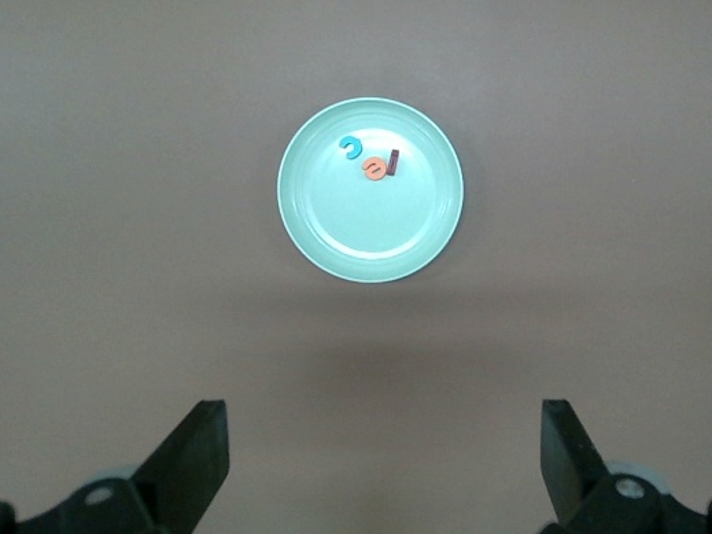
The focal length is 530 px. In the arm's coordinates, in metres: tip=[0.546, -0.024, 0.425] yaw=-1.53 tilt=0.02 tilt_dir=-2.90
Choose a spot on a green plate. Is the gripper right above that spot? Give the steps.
Green plate: pixel (371, 231)
Going straight down, the gripper lands at: (409, 226)
Gap right in the picture: about -0.043 m
Gap up in the picture: about -0.004 m
Picture right, in the arm's axes = (cos(yaw), sin(yaw)) = (cos(-1.53), sin(-1.53)) = (0.041, -0.999)
Picture up, in the arm's axes = (-sin(yaw), cos(yaw)) = (0.999, 0.041)
Move = gap right * picture right + gap up * picture up = -0.043 * (0.041, -0.999) + (-0.004) * (0.999, 0.041) = (-0.006, 0.043) m
New position = tip + move = (0.546, -0.024) + (-0.006, 0.043) = (0.540, 0.019) m
Distance to move = sqrt((-0.006)^2 + 0.043^2) = 0.043 m
Lined up (within 0.02 m)? 0.043 >= 0.02, so no
